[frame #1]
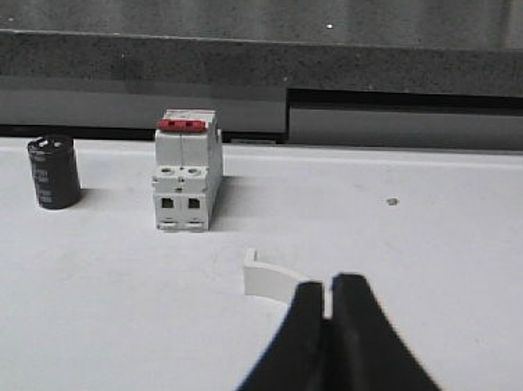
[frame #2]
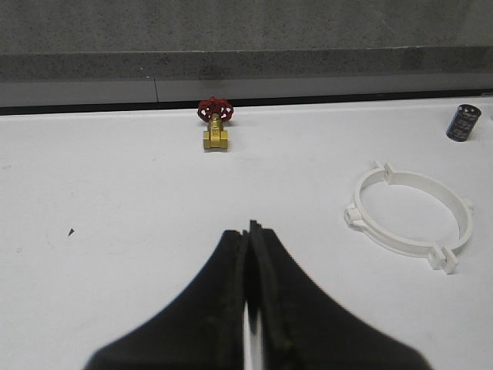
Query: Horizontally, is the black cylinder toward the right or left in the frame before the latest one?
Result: left
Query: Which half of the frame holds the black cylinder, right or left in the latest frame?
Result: right
